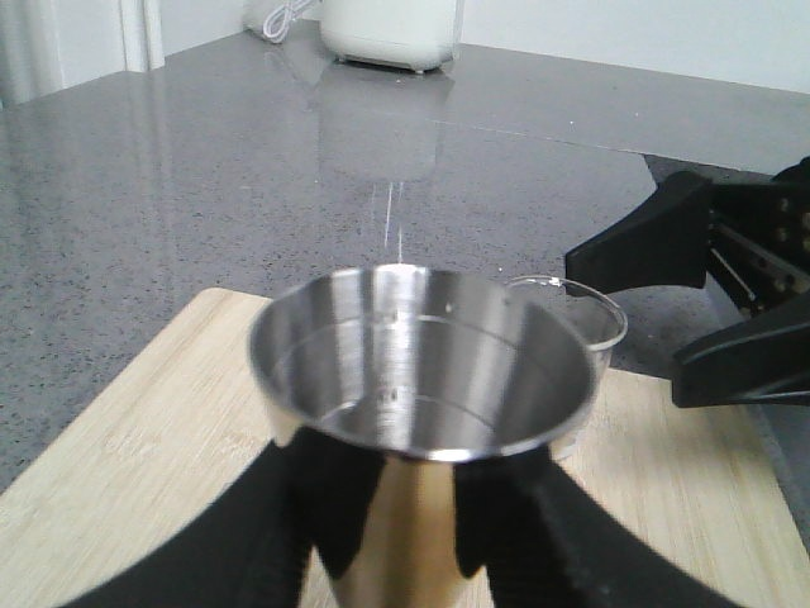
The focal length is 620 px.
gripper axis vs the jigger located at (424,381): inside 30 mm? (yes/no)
Yes.
